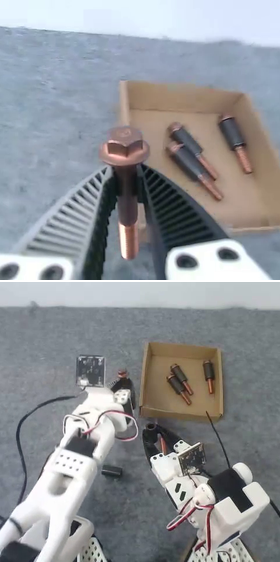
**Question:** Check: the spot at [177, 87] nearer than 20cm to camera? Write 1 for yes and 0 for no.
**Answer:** 0

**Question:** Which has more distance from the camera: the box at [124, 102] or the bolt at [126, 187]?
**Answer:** the box

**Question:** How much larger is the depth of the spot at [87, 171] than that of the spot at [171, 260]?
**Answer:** about 18.1cm

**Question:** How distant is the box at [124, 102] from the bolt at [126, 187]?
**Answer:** about 16.9cm

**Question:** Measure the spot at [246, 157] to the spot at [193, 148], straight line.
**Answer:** about 7.1cm

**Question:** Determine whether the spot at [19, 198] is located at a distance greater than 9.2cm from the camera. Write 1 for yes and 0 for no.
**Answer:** 1

